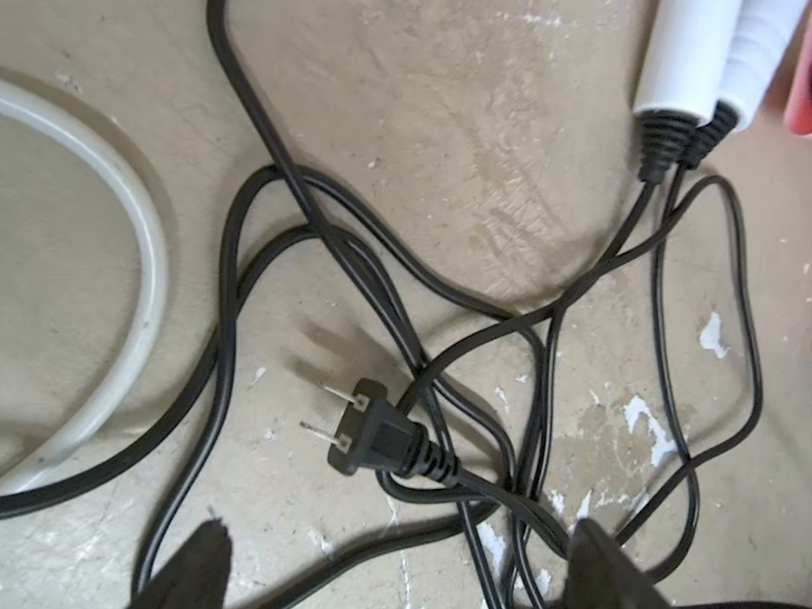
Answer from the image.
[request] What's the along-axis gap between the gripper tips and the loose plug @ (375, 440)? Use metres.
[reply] About 0.056 metres.
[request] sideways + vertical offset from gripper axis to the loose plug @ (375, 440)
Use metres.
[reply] 0.010 metres to the left; 0.029 metres down.
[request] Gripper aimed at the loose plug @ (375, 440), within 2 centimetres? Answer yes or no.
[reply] No.
